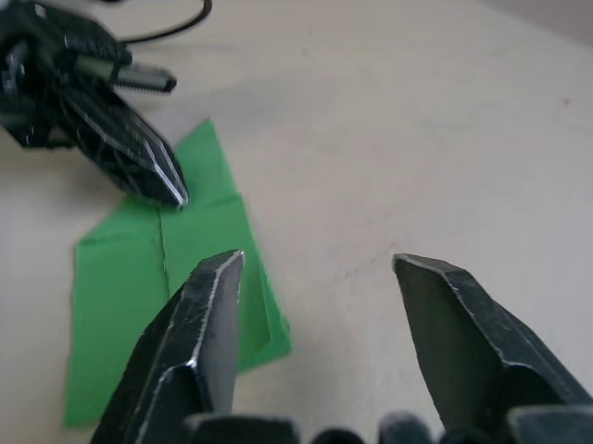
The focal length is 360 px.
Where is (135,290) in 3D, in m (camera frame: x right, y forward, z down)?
(-0.063, 0.141, 0.027)

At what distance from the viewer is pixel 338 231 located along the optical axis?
152mm

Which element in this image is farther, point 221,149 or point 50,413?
point 221,149

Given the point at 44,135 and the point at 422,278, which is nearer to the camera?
the point at 422,278

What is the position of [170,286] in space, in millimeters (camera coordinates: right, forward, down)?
(-49, 141, 25)

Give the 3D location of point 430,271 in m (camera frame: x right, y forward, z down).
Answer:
(0.030, 0.080, 0.011)

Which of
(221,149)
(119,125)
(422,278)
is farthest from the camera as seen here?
(221,149)

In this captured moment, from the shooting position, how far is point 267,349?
122 mm

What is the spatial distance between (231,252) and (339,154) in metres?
0.100

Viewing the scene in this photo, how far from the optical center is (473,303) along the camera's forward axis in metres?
0.068

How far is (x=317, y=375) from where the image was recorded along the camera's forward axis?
0.115 m

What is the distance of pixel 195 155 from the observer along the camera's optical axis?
185mm

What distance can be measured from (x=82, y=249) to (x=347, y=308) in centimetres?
11.5

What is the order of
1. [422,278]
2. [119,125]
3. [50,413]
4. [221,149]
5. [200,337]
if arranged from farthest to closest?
[221,149]
[119,125]
[50,413]
[422,278]
[200,337]

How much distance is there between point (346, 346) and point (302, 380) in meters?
0.018

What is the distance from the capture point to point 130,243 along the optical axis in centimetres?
15.5

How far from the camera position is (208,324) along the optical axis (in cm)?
6.5

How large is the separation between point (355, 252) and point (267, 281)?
37mm

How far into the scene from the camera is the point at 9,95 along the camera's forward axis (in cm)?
14.6

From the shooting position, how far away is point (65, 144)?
0.537 feet

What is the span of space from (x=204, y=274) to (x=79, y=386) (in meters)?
0.081

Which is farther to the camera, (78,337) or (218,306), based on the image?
(78,337)
